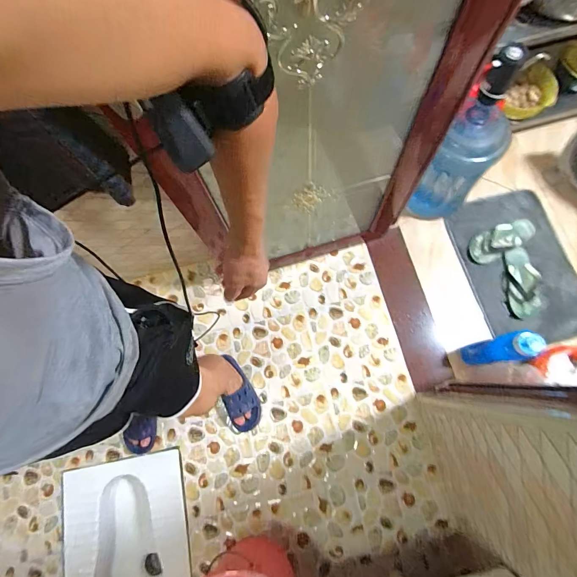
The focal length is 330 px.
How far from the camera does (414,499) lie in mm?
1096

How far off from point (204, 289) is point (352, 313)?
58.3 cm

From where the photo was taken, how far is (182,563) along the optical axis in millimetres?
1191

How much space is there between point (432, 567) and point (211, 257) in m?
1.268

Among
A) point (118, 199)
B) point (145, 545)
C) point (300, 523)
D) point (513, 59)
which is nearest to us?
point (118, 199)

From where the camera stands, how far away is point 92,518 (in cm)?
110.7

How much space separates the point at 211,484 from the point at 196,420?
214 millimetres

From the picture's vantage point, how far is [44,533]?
1092 mm

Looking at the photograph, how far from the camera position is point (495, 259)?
49.35 inches

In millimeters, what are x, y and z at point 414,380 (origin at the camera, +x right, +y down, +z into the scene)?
(452, 332, 1187)

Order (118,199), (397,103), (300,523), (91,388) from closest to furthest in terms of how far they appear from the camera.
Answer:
(91,388)
(118,199)
(300,523)
(397,103)

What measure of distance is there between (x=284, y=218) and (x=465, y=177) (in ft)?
2.172

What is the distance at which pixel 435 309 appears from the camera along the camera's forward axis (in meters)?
1.234

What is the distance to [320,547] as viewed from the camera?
1.058 meters

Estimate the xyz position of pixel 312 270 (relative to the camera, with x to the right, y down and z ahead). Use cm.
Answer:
(9.5, -7.1, 130.8)

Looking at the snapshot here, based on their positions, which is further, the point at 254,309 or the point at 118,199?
the point at 254,309

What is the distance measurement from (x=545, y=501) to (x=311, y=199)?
791 mm

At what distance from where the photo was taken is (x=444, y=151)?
1.042 m

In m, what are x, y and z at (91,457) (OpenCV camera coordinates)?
(-0.688, 0.589, 1.155)

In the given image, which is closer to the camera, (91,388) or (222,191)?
(222,191)

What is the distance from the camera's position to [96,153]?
554mm

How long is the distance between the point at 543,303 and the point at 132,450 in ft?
5.069

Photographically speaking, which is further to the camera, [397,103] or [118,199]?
[397,103]
